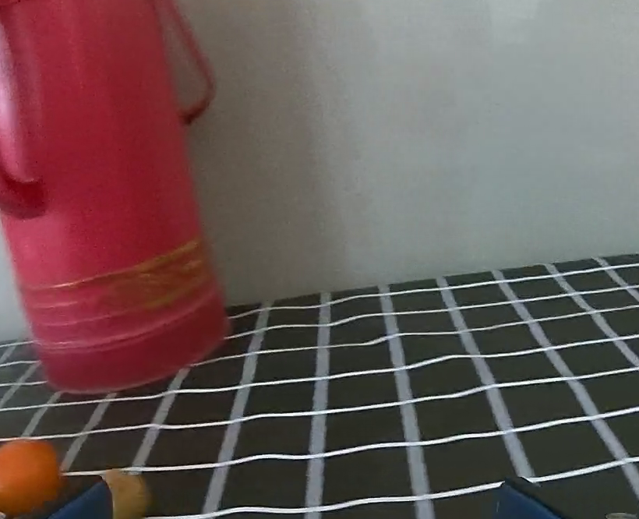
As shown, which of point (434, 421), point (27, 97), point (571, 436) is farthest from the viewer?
point (27, 97)

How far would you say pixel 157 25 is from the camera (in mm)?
360

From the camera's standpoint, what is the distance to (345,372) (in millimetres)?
346

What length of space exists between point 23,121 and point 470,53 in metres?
0.338

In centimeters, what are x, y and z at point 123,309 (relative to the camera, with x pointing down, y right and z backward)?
(3.0, -12.5, -35.9)

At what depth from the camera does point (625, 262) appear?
45.1 centimetres

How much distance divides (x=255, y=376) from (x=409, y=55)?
28.0 centimetres

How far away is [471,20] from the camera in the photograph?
442mm

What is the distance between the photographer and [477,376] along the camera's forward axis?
0.318 m

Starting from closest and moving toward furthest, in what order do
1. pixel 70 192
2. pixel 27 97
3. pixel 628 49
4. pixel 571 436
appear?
pixel 571 436 < pixel 27 97 < pixel 70 192 < pixel 628 49

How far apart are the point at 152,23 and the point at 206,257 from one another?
170 mm

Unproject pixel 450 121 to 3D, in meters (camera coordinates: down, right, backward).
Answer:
(-0.115, 0.107, -0.464)

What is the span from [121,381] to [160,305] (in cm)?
5.7

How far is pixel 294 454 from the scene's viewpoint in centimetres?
27.2

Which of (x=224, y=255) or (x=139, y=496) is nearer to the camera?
(x=139, y=496)

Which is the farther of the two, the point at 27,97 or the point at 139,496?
the point at 27,97

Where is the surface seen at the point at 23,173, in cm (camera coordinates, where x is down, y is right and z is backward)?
(-5.6, -17.6, -31.8)

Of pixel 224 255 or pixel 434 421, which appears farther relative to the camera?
pixel 224 255

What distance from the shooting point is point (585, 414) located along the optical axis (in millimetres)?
264

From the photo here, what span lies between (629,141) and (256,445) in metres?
0.408

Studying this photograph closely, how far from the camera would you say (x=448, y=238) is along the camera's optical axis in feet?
1.597

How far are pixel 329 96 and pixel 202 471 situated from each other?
311 mm

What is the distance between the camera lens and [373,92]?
46.0cm
